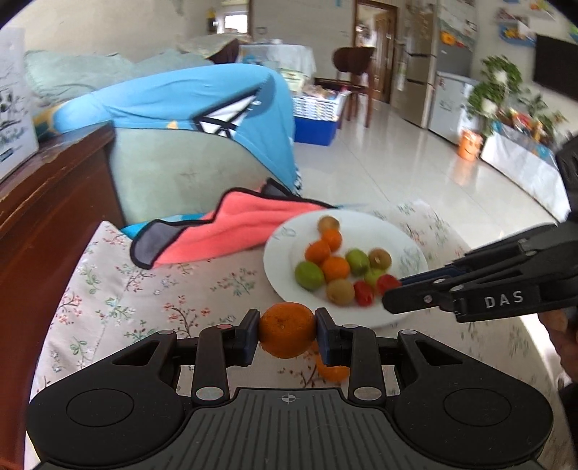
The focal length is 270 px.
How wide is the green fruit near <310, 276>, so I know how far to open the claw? 0.034 meters
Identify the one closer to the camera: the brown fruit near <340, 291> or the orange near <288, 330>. The orange
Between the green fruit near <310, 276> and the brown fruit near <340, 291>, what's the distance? 0.036 meters
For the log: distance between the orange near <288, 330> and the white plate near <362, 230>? 0.274 meters
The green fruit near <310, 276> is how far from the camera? 0.283 meters
